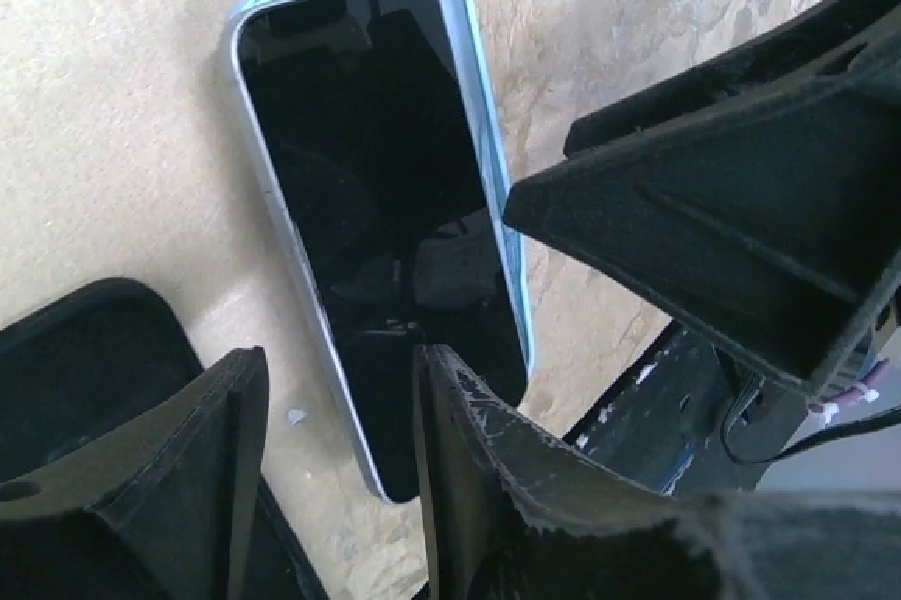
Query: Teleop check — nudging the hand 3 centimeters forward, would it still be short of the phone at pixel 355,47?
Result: yes
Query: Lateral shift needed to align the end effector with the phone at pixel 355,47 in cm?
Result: right by 0.2
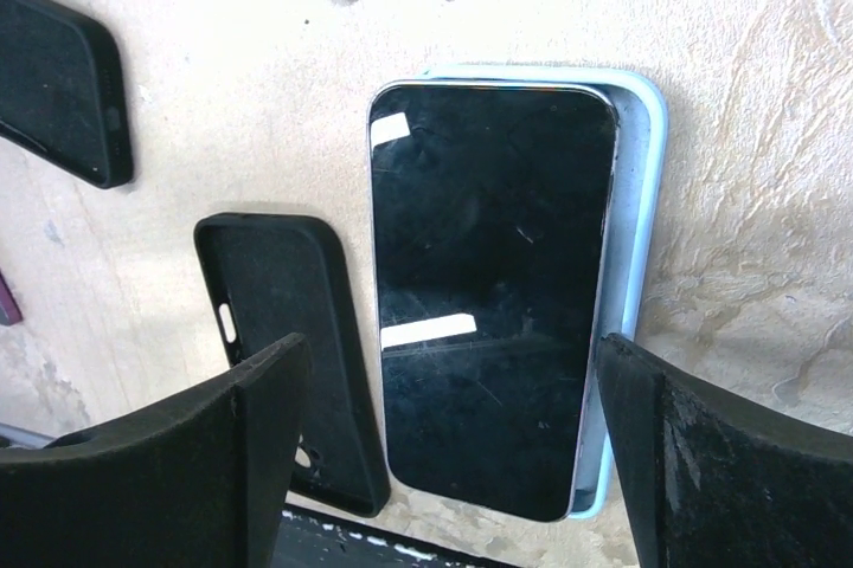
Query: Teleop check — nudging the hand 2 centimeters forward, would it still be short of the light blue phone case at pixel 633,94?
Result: yes
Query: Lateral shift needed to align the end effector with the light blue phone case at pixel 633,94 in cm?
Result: right by 4.3
